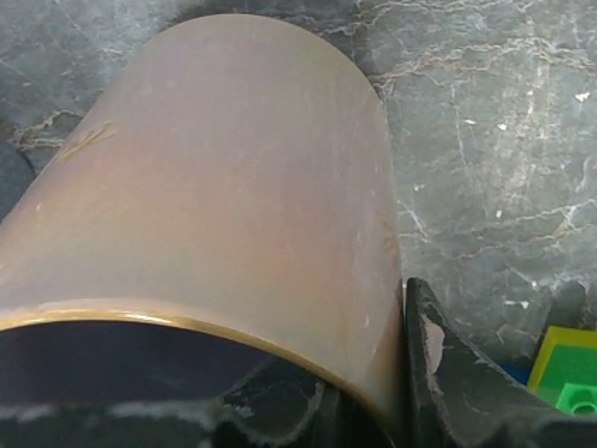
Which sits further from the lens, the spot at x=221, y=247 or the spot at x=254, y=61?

spot at x=254, y=61

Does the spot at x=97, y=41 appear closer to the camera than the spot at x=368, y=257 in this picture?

No.

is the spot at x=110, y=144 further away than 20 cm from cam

No.

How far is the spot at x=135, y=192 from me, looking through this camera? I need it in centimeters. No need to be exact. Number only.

10

